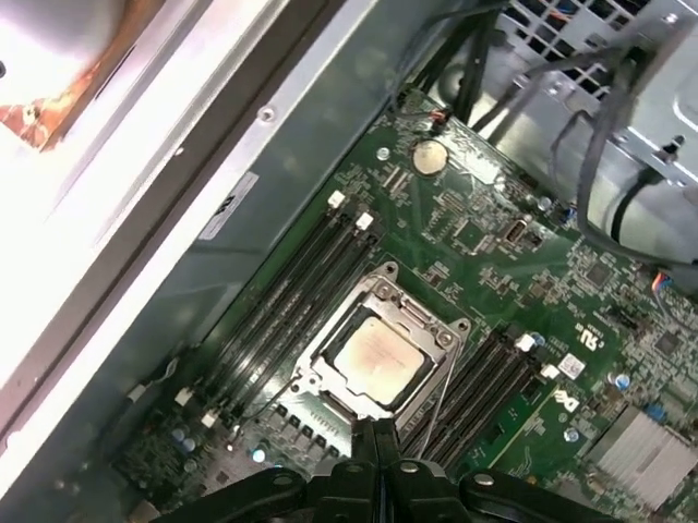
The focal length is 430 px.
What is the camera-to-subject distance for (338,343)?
0.260 metres

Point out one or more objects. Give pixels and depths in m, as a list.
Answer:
- motherboard socket (316,375): 0.259 m
- cpu (374,362): 0.256 m

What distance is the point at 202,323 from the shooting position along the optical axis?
24.8 cm

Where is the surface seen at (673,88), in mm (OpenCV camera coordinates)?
(133, -72, 174)

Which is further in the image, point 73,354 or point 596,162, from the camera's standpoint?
point 596,162

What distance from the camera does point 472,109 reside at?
0.887 ft

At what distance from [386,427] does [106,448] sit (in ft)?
0.583

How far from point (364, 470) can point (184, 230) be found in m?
0.078

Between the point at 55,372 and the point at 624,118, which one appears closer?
the point at 55,372

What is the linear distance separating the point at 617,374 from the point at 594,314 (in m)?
0.039

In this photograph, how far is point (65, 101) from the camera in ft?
0.942

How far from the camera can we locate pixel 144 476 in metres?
0.269

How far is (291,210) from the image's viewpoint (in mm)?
246

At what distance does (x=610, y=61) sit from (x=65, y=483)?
34.0 centimetres

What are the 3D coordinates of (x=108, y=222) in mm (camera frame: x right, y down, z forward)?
(-163, -30, 293)

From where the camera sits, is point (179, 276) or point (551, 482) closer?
point (179, 276)

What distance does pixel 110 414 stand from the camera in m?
0.214

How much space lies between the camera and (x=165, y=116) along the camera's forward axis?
290 mm
